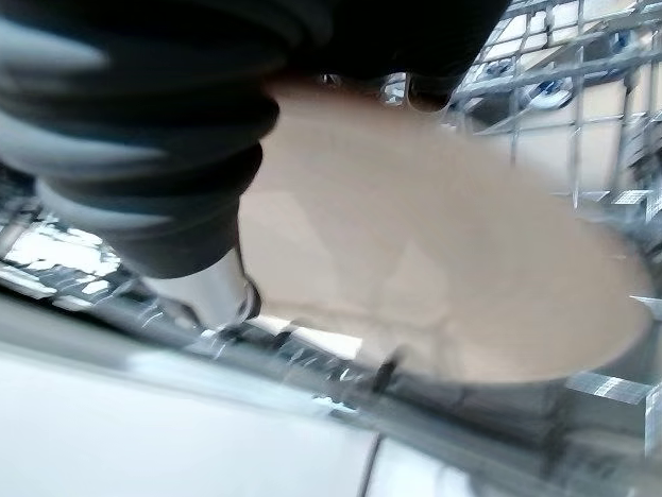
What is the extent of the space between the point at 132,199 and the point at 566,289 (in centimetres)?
15.4

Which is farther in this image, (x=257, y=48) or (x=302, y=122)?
(x=302, y=122)

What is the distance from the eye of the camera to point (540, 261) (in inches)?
5.16

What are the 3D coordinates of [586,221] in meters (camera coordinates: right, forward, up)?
(0.084, 0.118, 0.009)

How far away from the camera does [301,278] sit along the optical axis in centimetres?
16.9

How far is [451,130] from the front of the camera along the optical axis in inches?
4.01

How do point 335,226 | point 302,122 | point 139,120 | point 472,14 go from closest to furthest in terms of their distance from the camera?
1. point 139,120
2. point 472,14
3. point 302,122
4. point 335,226

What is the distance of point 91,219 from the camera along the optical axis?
61 mm

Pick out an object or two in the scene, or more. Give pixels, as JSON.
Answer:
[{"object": "plate", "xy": [446, 279]}]

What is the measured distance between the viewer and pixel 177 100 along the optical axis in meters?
0.046

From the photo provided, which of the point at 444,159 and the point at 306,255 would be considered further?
the point at 306,255

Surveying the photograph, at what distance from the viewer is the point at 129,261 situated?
7.4 centimetres

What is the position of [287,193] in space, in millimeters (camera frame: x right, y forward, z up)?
(-16, 120, 19)

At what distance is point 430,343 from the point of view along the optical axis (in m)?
0.180

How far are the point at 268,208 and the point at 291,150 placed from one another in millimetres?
29

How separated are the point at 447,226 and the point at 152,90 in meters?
0.114

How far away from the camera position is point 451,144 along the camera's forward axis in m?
0.104

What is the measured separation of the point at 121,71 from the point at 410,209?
4.17 inches
